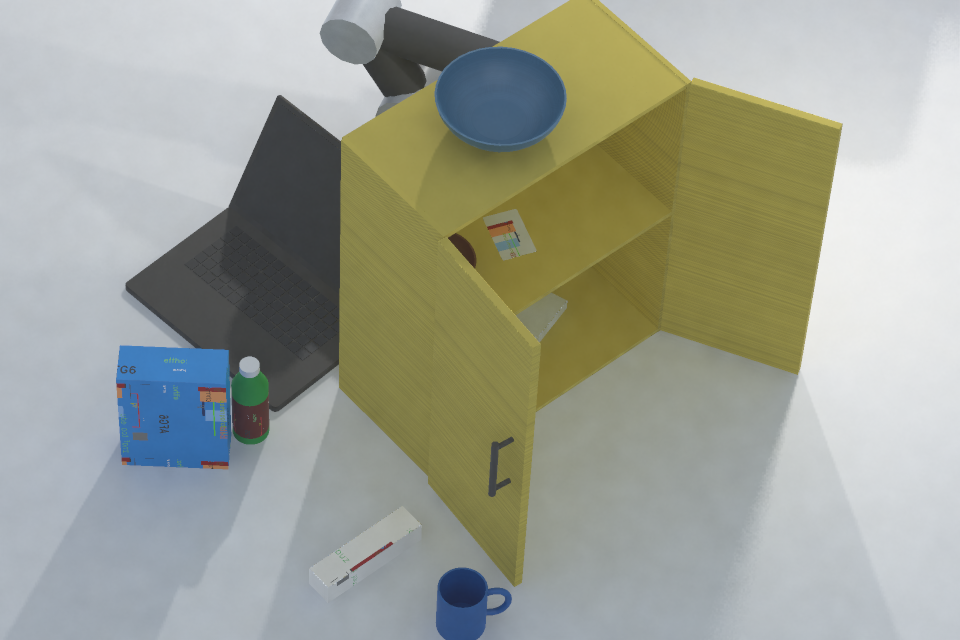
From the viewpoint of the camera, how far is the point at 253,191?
572.8 cm

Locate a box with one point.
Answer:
(365, 554)

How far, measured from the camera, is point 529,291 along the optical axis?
532.0 cm

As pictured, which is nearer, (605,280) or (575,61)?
(575,61)

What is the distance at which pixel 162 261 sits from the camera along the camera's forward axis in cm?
568.8

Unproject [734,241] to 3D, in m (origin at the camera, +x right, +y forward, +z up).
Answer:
(0.378, 5.426, 0.116)

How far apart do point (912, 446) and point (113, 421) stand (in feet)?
3.961

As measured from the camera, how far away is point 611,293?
568.5cm

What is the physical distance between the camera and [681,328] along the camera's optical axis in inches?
221.59

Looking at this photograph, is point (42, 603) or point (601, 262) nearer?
point (42, 603)

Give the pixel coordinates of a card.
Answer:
(509, 234)

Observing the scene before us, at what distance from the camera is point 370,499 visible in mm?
5438

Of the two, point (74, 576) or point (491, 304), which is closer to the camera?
point (491, 304)

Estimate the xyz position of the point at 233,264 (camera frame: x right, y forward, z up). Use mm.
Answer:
(-383, 5688, 86)

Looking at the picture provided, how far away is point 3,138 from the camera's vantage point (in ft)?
19.184

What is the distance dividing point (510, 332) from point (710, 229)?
0.594 m

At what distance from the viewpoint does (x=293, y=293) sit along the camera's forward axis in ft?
18.559

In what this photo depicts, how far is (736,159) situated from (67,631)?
118.2cm

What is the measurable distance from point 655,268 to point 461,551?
0.538m
